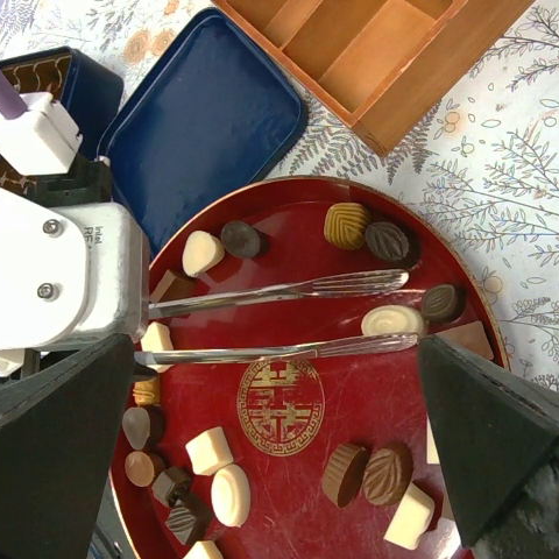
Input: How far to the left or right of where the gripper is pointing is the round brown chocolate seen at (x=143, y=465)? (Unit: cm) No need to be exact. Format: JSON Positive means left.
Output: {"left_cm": 10}
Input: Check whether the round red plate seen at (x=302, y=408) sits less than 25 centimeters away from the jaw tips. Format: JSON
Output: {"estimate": true}
